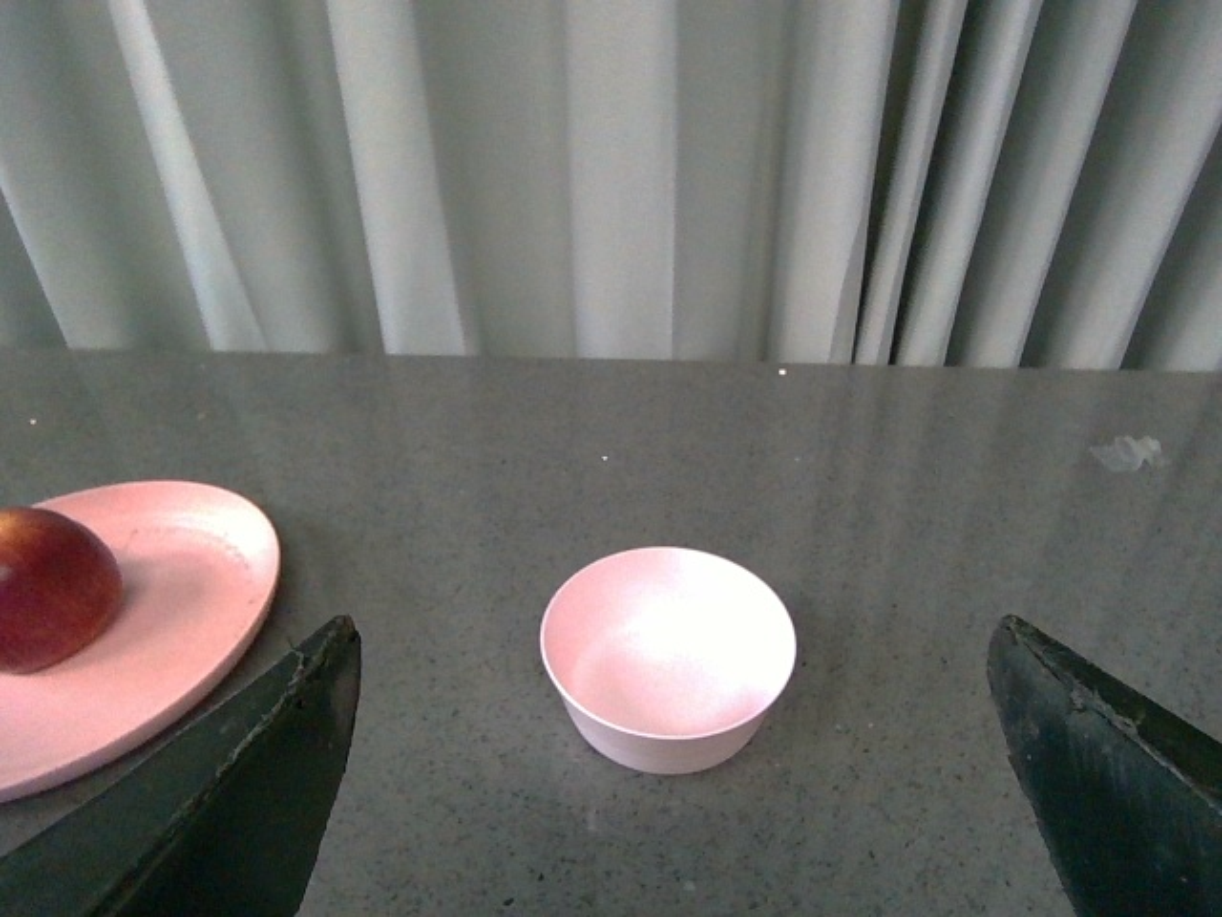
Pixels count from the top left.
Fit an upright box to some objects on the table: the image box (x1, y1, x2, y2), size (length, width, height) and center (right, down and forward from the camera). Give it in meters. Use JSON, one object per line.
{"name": "pink bowl", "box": [540, 546, 796, 774], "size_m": [0.116, 0.114, 0.042], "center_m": [0.028, 0.102, 0.380]}

